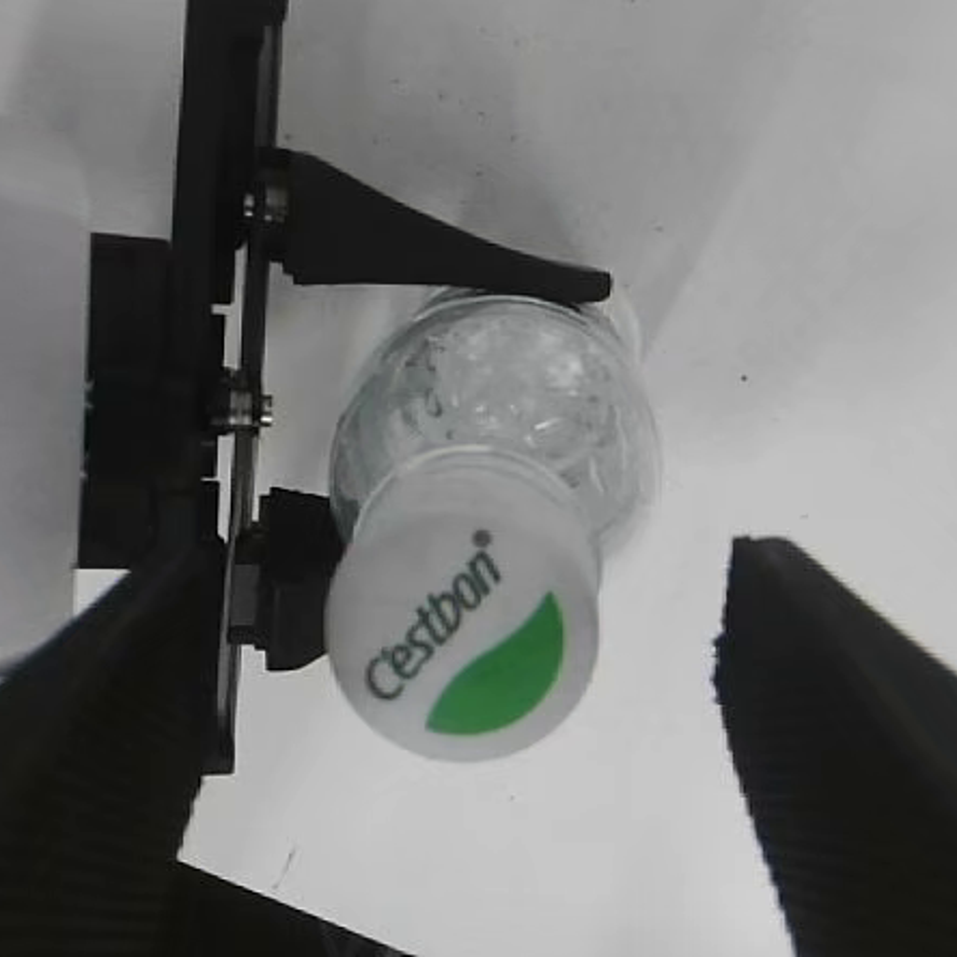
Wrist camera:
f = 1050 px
[request] Looking at the white cap at (468, 574), how wide is it? Measure in inches.
[reply] 1.2 in
[request] Please give distance of the bottle at (449, 505) from the white cap at (468, 574). Measure in inches.
[reply] 0.3 in
